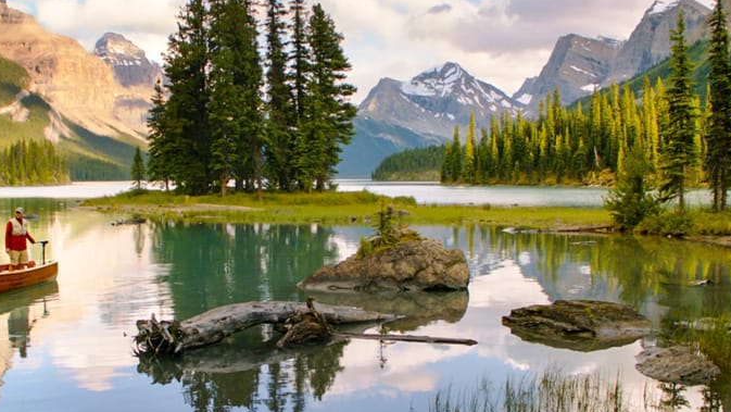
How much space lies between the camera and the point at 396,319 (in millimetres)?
20193

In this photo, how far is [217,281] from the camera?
86.5ft

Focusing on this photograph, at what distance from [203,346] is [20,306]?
30.0ft

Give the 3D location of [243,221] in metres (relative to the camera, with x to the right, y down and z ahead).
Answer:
(-9.79, 1.22, 55.13)

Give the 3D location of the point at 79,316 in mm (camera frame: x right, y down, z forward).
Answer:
(-8463, 3273, 19774)

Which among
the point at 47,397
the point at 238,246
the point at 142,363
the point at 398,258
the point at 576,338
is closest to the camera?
the point at 47,397

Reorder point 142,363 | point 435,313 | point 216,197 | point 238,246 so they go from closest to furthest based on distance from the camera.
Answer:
point 142,363 < point 435,313 < point 238,246 < point 216,197

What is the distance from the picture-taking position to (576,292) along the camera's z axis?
2468 cm

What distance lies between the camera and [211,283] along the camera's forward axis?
2584cm

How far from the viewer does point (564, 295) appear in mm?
24129

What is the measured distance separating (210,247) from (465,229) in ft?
64.3

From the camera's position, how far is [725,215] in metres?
45.6

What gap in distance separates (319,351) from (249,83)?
198 ft

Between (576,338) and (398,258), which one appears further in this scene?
(398,258)

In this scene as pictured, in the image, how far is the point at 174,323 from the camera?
1527 cm

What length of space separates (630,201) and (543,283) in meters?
22.6

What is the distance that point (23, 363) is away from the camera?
1443cm

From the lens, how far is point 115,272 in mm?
28659

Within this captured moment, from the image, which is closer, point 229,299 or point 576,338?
point 576,338

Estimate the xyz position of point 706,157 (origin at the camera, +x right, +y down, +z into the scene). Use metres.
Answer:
(23.76, -3.35, 52.03)

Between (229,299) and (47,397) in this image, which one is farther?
(229,299)

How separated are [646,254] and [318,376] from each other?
26507 mm

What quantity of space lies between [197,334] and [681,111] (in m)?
43.3
